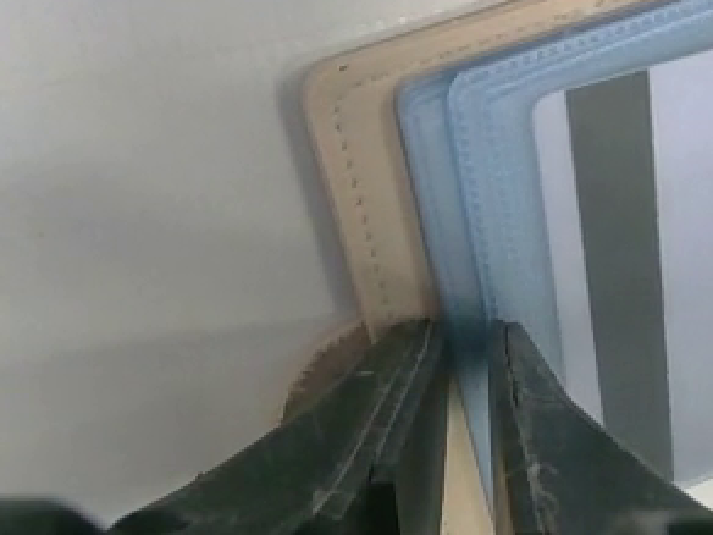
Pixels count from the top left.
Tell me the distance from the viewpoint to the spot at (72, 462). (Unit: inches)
6
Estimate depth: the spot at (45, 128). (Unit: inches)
5
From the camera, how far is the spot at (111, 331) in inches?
5
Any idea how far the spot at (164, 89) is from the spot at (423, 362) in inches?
2
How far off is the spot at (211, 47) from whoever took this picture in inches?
5
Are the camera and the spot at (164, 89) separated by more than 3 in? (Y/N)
Y
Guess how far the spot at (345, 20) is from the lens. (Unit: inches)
5
